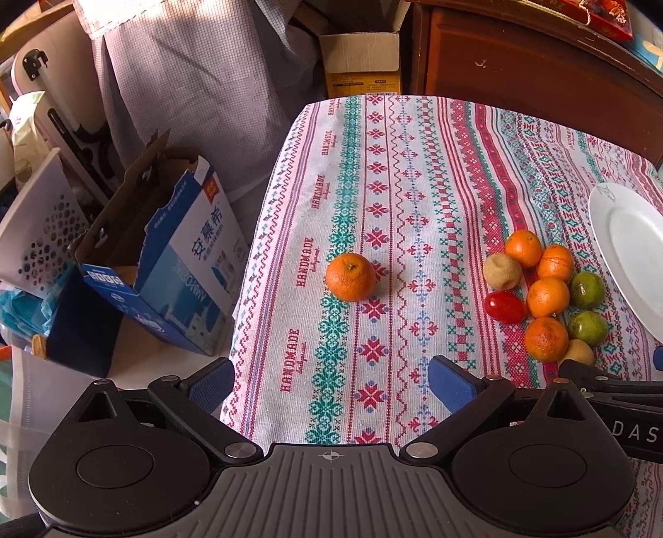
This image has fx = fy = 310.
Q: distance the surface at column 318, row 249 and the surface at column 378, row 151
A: A string stretched from the surface at column 318, row 249 to the surface at column 378, row 151 would measure 0.132m.
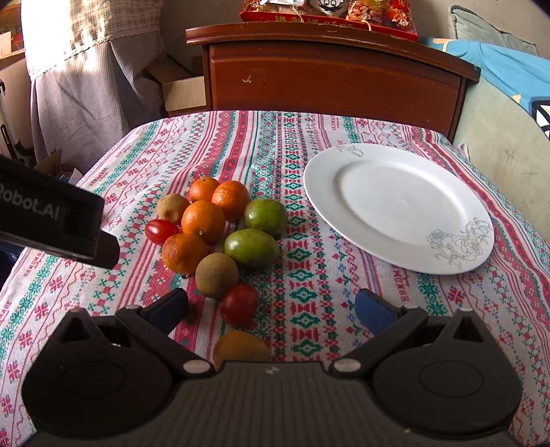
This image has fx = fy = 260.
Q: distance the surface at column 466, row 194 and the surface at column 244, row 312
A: A string stretched from the surface at column 466, row 194 to the surface at column 244, row 312 would measure 0.267m.
